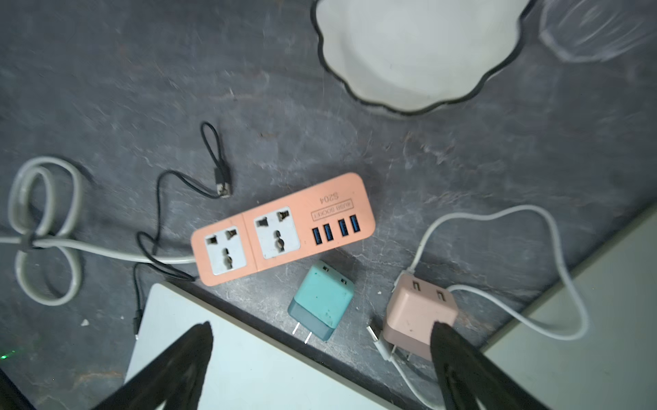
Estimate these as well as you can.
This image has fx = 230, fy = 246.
Input: gripper axis vs the teal charger at <322, 298>: inside 1.5 inches? True or false?
Output: false
Input: How far forward, along the gripper's axis, is the orange power strip from the tips of the jaws?
Output: roughly 3.8 inches
Input: Sideways distance, fingertips to the pink charger at <416, 312>?
Output: 2.6 inches right
Input: The orange power strip: left or right of the hand?
Output: left
Input: From the tips of the fingers, how far forward along the approach axis is the pink charger at <416, 312>?
Output: roughly 2.1 inches
Input: In the direction the gripper is pointing, how far off is the teal charger at <322, 298>?
Output: roughly 2.8 inches
